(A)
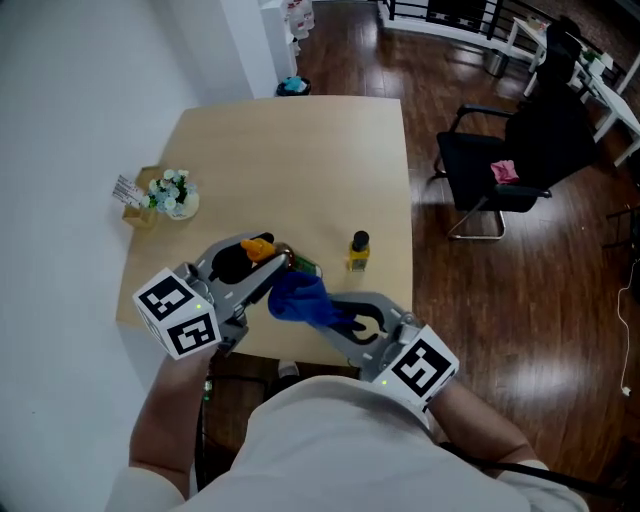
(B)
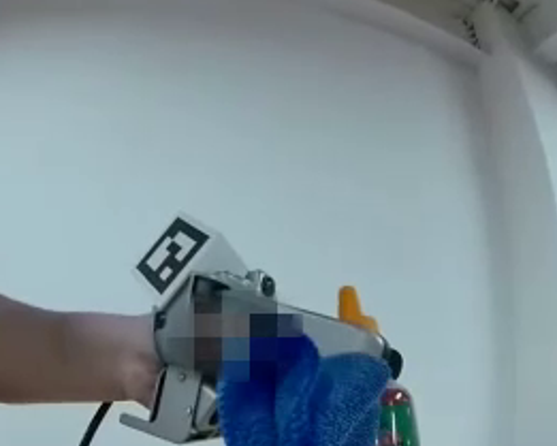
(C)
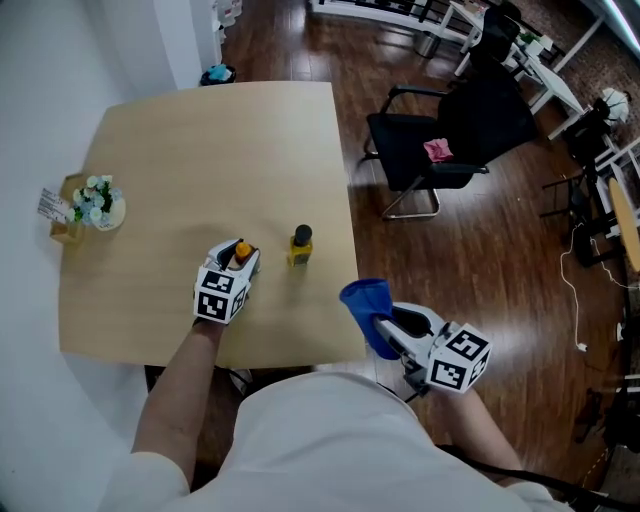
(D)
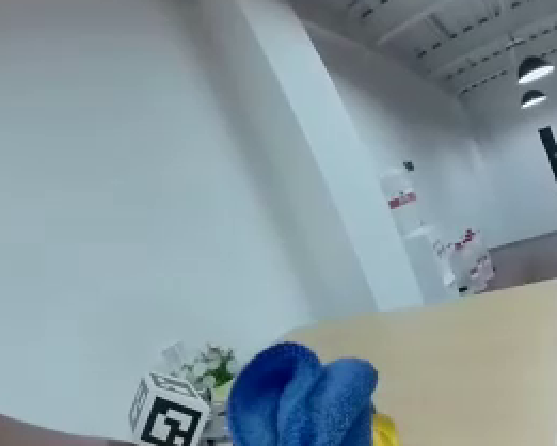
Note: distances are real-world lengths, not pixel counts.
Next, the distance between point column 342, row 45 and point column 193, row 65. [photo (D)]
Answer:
178.0 cm
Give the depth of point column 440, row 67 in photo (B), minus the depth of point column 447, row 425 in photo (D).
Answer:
102.8 cm
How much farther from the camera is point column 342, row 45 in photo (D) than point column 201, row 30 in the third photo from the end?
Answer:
165.2 cm
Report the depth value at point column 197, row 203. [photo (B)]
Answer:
95.6 cm
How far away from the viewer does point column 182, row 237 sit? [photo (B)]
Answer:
23.4 cm
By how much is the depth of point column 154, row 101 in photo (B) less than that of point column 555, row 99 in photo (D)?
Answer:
311.5 cm
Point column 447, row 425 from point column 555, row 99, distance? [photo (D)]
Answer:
600.6 cm
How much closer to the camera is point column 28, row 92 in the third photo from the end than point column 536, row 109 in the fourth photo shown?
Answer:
346.5 cm
